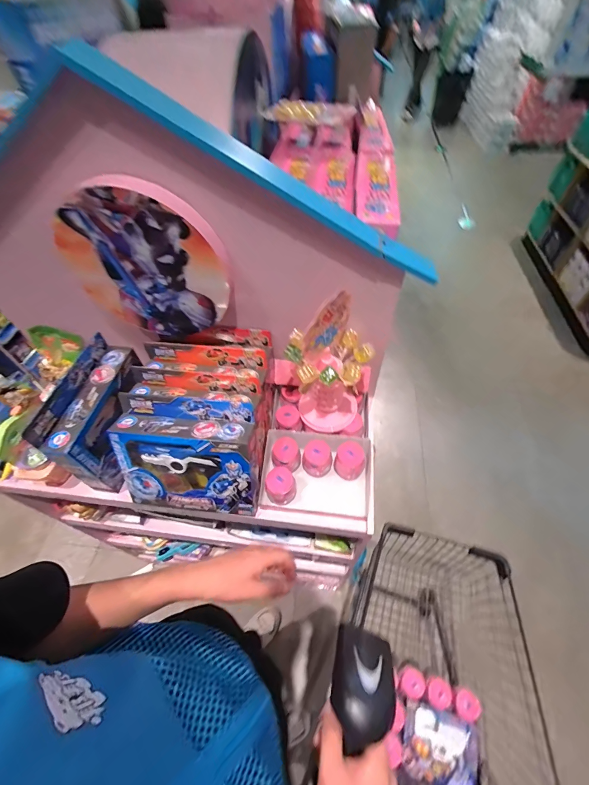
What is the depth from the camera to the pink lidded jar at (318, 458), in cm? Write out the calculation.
Opposite edges: (316, 439), (316, 477)
True size across the view ≈ 8.5 cm
Apparent size = 477 - 439 = 38 px
Focal length ≈ 330 px
Distance = focal length × true size / apparent size = 330 × 8.5 / 38 = 73.8 cm
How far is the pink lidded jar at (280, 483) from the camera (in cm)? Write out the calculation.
Opposite edges: (280, 466), (280, 504)
True size across the view ≈ 8.2 cm
Apparent size = 504 - 466 = 38 px
Distance = focal length × true size / apparent size = 330 × 8.2 / 38 = 71.2 cm
